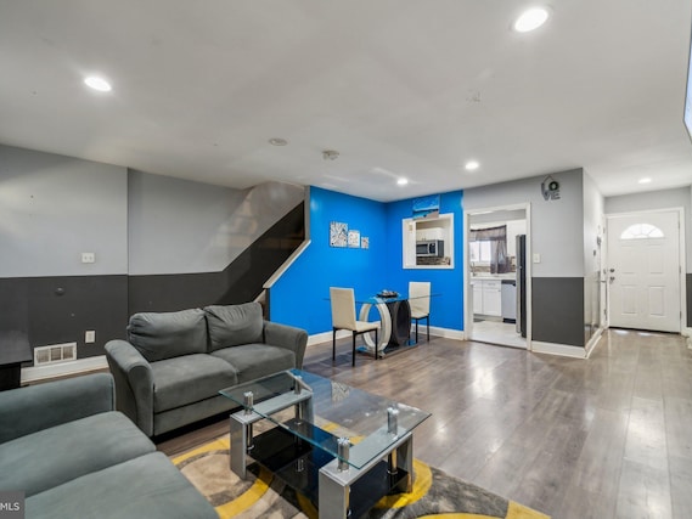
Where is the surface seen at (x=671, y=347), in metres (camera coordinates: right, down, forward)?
(4.64, 1.25, 4.99)

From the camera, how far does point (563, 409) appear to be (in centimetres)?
291

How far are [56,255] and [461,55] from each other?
172 inches

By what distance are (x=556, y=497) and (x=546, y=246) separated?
3680 mm

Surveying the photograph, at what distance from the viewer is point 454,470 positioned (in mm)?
1995

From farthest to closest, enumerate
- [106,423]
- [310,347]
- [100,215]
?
1. [310,347]
2. [100,215]
3. [106,423]

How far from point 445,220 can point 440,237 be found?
355 millimetres

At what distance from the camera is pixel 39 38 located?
68.0 inches

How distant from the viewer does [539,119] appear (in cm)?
292

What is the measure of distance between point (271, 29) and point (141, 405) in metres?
2.39

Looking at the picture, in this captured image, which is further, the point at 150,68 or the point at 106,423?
the point at 150,68

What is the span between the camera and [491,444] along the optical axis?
91.0 inches

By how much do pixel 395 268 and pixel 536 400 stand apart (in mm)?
3627

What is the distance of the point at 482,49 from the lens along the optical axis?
6.37 feet

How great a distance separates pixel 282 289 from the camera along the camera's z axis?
4.78m

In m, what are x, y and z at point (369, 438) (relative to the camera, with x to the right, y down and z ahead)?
(0.11, 0.88, 1.65)

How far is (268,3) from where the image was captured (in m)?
1.57

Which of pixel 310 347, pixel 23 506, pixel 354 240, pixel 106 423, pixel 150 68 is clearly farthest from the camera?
pixel 354 240

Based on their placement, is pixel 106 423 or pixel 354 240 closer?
pixel 106 423

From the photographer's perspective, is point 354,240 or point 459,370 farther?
point 354,240

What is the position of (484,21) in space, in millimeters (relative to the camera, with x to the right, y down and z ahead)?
(699, -1211, 1724)

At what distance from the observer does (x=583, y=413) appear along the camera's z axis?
282cm

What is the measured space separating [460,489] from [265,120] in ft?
9.69
